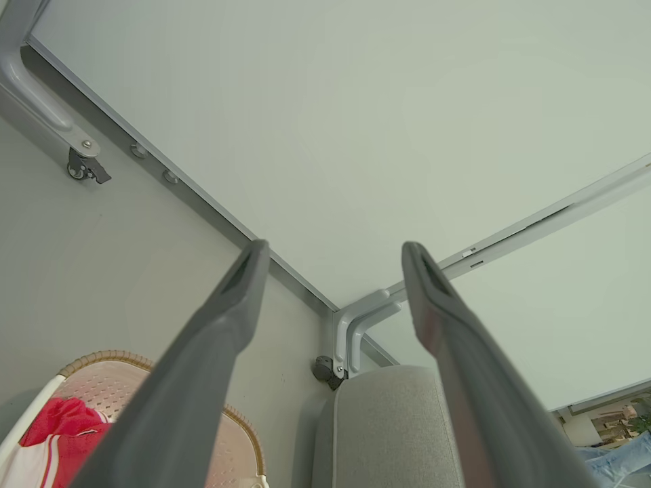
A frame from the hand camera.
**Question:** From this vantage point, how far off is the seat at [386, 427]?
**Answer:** It's roughly 599mm from the lens.

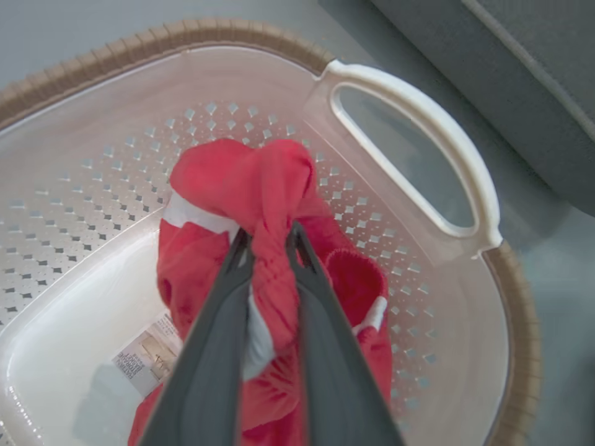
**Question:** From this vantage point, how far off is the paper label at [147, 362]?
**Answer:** It's roughly 220mm from the lens.

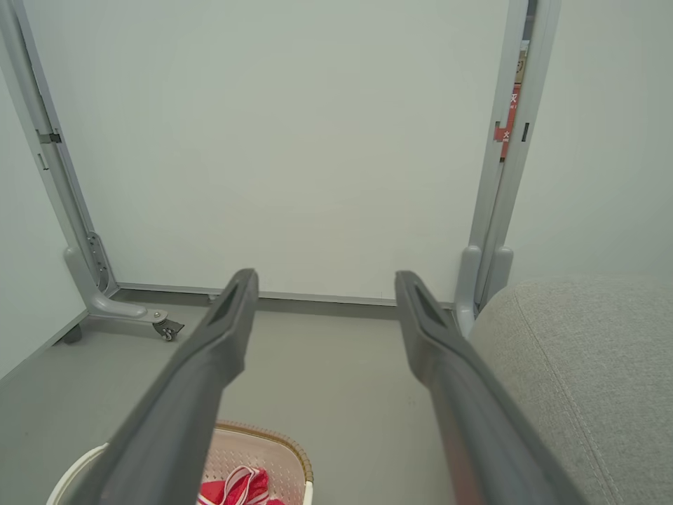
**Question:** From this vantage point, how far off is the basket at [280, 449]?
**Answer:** It's roughly 460mm from the lens.

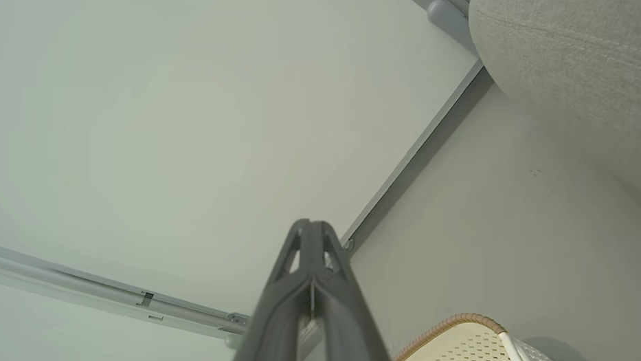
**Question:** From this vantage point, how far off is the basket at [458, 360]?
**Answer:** It's roughly 472mm from the lens.

